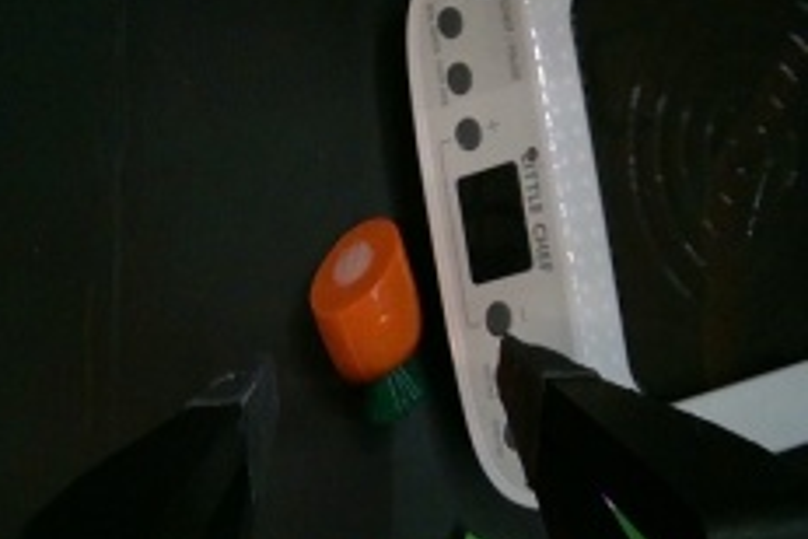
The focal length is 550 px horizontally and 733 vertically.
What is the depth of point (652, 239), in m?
0.187
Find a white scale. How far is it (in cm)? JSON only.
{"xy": [662, 145], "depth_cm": 18.9}
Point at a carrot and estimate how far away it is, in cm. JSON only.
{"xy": [362, 299], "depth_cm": 17.8}
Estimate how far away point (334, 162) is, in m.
0.210
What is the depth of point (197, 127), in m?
0.205
